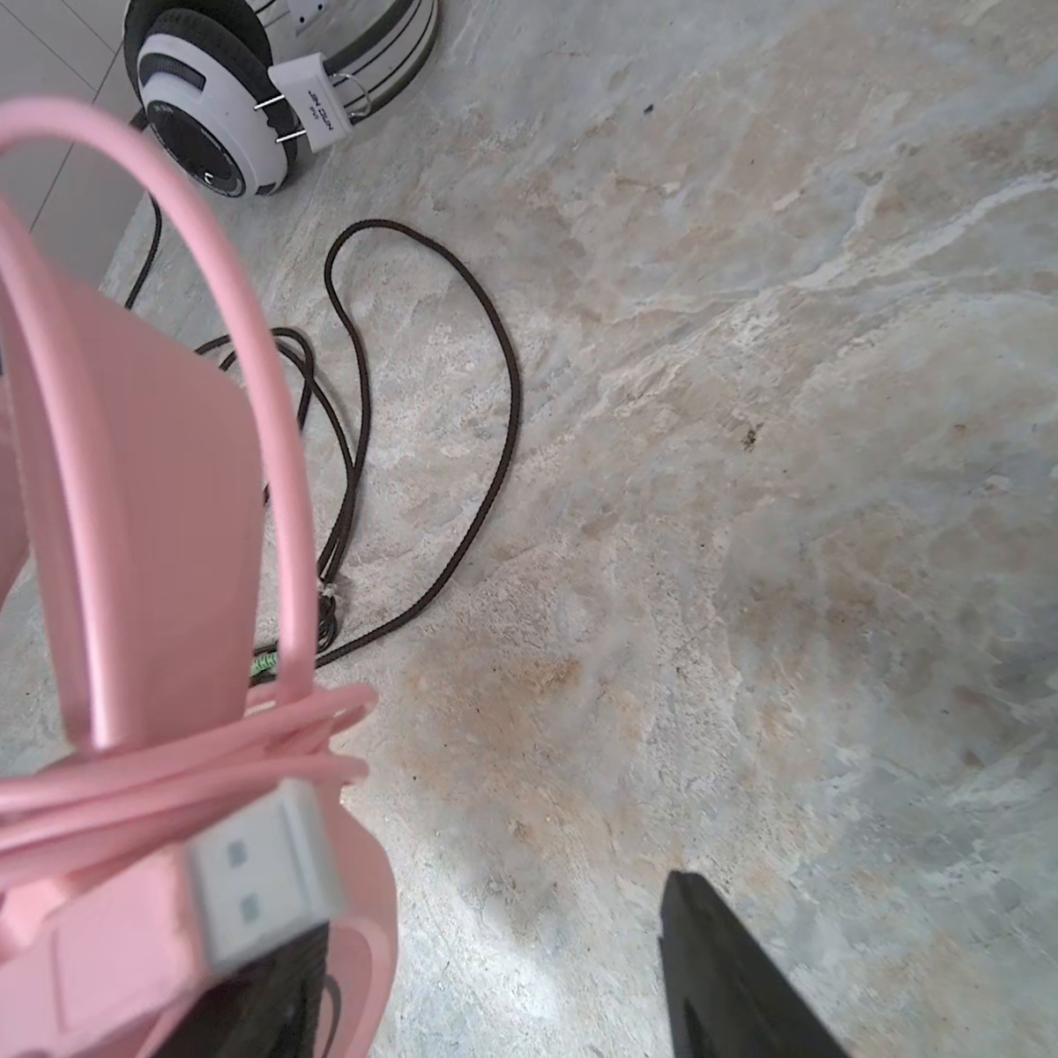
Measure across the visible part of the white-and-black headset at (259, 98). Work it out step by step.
Real span ≈ 15.9 cm
Edge pixels: (139, 98), (392, 98)
Span in pixels = 392 - 139 = 253 px
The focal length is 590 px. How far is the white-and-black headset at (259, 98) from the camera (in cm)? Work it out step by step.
Distance from the camera = focal length × real span / span in pixels = 590 × 15.9 / 253 = 37.1 cm
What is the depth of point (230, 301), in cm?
9.1
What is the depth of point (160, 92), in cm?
37.1
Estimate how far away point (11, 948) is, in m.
0.08
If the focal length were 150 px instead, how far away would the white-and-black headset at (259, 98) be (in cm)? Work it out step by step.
Distance from the camera = focal length × real span / span in pixels = 150 × 15.9 / 253 = 9.4 cm
